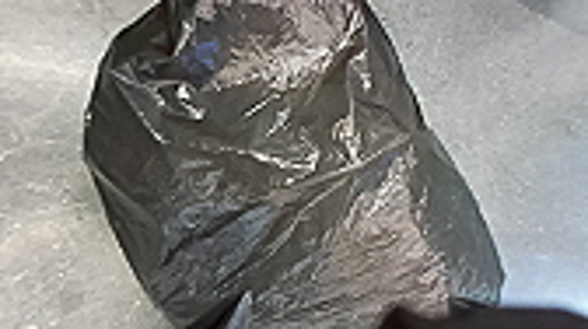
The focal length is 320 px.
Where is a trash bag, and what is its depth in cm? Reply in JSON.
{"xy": [271, 190], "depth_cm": 19.4}
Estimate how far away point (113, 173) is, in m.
0.205
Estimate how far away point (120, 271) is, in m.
0.315
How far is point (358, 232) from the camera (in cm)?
20.1
